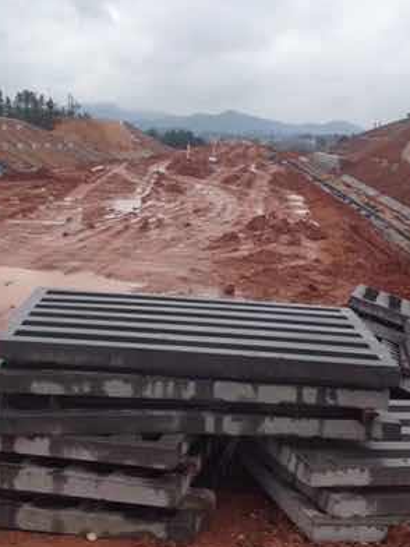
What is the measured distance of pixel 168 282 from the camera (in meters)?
11.6

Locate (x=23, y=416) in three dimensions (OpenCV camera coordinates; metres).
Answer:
(-1.05, 0.82, 3.86)

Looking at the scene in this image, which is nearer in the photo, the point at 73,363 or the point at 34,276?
the point at 73,363

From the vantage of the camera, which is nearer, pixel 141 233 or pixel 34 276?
pixel 34 276

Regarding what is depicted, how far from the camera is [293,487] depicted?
13.9ft

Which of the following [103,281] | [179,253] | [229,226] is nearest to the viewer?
[103,281]

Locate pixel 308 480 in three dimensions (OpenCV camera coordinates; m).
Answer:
(0.60, 1.19, 3.92)

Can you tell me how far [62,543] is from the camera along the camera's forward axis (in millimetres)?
3953

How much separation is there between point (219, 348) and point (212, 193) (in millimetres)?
21798

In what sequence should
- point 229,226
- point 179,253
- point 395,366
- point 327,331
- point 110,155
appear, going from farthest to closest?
point 110,155 → point 229,226 → point 179,253 → point 327,331 → point 395,366

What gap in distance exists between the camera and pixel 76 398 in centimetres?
401

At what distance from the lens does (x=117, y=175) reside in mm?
30071

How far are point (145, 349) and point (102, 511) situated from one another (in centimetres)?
101

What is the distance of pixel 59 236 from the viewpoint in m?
15.8

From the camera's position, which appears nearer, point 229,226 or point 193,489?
point 193,489

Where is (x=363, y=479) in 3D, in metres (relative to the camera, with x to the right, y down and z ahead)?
(0.92, 1.19, 3.93)

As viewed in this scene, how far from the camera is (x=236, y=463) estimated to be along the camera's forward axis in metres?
4.78

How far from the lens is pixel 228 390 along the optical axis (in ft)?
12.8

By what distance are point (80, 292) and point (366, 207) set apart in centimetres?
2227

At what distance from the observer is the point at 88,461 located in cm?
393

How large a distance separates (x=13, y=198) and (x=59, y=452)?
1909cm

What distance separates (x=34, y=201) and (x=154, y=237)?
6933mm

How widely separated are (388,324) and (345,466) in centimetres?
337
